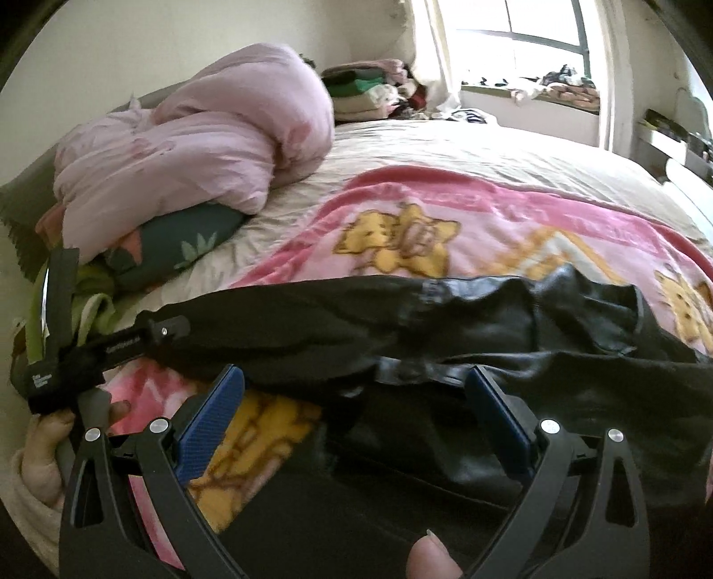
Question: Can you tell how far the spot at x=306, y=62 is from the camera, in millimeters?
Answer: 1475 mm.

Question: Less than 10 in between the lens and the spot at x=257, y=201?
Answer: Nope.

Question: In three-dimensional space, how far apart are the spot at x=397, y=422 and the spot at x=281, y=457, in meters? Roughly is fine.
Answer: 0.11 m.

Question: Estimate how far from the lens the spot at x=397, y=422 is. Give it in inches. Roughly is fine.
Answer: 7 in.

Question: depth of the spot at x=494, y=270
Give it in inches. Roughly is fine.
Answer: 13 in.

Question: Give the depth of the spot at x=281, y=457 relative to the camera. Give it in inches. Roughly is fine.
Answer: 8 in.

